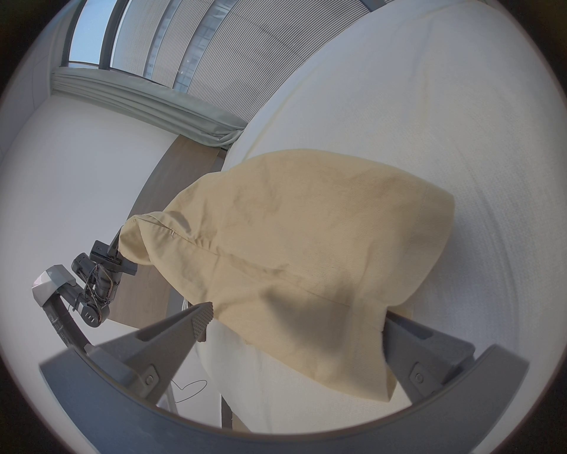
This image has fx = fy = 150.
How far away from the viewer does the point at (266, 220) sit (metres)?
0.136
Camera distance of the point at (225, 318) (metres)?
0.125
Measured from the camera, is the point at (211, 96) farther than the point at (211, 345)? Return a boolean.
true
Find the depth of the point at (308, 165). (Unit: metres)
0.118
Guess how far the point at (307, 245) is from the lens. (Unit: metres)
0.110
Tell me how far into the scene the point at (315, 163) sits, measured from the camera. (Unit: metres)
0.115
